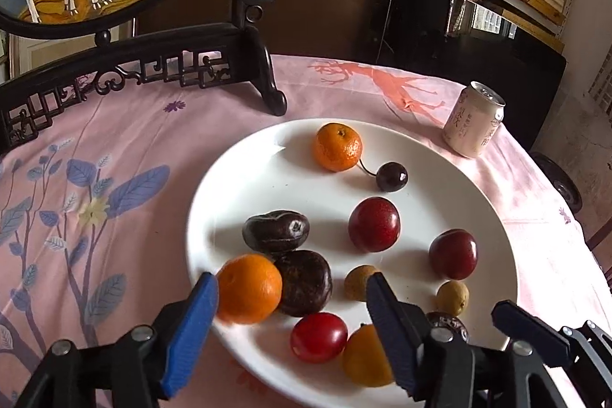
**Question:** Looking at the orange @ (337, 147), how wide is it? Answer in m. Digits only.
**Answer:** 0.044

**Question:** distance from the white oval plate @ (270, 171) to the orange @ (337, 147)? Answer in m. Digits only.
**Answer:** 0.060

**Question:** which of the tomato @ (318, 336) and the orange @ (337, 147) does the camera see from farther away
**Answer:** orange

